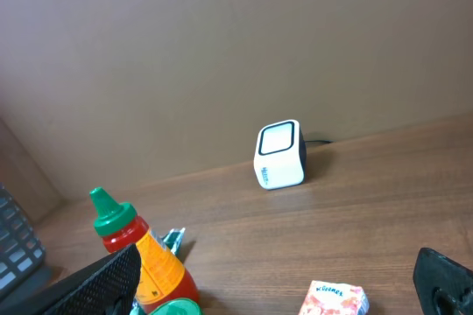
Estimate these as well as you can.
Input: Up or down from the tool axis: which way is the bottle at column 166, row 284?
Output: Down
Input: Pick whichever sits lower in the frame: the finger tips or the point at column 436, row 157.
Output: The finger tips
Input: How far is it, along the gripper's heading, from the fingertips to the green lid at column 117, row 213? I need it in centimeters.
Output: 16.3 centimeters
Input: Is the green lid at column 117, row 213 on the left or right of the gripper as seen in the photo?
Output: Left
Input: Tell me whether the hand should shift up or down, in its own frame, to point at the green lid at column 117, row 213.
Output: Down
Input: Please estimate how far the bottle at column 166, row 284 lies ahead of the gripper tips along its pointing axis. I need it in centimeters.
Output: 15.0 centimeters
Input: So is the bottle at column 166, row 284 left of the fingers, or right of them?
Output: Left
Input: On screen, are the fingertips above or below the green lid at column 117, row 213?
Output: Below
